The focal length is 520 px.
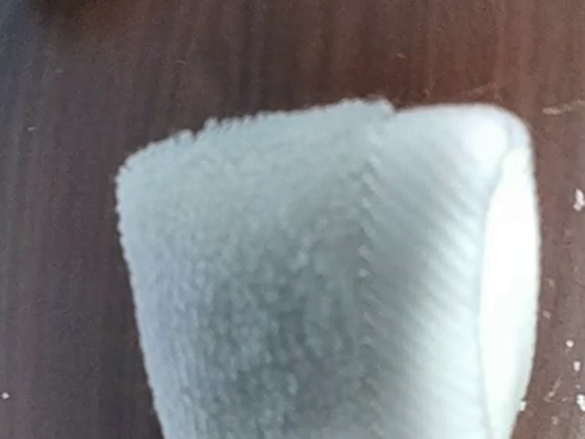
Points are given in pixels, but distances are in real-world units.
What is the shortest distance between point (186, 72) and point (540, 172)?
159 millimetres

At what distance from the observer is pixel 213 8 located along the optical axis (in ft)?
0.761

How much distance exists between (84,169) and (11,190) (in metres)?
0.069

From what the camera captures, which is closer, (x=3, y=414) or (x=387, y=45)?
(x=387, y=45)

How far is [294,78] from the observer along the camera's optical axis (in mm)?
208

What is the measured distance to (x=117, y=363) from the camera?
0.234 metres

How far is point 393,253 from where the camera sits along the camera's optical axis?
0.158 ft

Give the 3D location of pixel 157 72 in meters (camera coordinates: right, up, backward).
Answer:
(-0.066, 0.071, -0.242)

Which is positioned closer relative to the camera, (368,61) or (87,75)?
(368,61)

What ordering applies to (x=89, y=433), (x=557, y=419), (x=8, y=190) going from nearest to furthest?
(x=557, y=419) < (x=89, y=433) < (x=8, y=190)

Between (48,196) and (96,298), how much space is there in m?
0.069

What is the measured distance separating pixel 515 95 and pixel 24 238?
0.262m

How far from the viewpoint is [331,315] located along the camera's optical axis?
4.9cm

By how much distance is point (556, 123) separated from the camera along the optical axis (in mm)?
161

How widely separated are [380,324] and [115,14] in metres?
0.269

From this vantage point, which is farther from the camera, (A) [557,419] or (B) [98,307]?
(B) [98,307]

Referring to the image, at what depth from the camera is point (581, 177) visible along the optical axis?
15.6 centimetres

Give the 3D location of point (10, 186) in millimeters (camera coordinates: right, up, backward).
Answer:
(-172, 22, -288)

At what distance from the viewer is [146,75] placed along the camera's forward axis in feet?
0.804

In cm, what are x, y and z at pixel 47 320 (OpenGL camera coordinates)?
(-13.4, -5.2, -26.0)

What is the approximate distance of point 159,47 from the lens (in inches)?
9.61

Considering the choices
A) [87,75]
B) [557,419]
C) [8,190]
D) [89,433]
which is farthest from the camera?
[8,190]

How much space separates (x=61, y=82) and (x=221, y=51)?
0.369ft
